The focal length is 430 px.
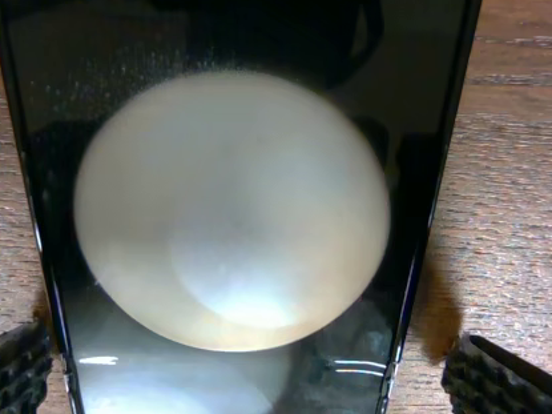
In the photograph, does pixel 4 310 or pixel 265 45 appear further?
pixel 4 310

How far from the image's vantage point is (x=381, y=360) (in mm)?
97

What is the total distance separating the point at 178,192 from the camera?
73mm

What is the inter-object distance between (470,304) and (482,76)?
50mm

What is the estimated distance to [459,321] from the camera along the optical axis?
100 mm

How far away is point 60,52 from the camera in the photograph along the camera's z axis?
6.7 cm

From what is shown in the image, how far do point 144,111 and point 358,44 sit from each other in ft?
0.118

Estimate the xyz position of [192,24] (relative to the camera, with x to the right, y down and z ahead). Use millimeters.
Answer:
(-13, -28, 66)

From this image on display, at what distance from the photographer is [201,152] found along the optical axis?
71mm

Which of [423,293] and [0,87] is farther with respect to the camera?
[423,293]

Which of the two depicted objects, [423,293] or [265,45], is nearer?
[265,45]

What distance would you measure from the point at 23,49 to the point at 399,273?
0.079 meters

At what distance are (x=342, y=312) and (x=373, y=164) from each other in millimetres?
32

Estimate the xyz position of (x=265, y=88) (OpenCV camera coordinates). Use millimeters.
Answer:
(-2, -19, 69)

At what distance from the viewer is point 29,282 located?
9.1 cm

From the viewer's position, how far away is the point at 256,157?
7.2 centimetres

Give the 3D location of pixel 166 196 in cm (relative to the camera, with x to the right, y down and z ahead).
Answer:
(-1.9, -0.2, 7.4)

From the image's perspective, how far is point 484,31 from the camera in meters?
0.074

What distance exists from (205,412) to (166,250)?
0.148 ft

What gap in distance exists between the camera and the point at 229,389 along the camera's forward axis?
97mm

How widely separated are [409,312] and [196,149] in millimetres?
57
